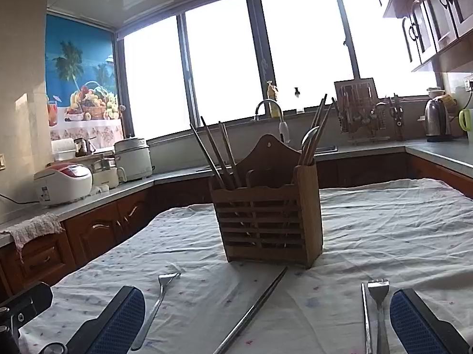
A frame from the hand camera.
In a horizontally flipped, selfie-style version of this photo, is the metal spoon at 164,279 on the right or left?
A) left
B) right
B)
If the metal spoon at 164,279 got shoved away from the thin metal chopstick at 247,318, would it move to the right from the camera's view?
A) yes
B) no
B)
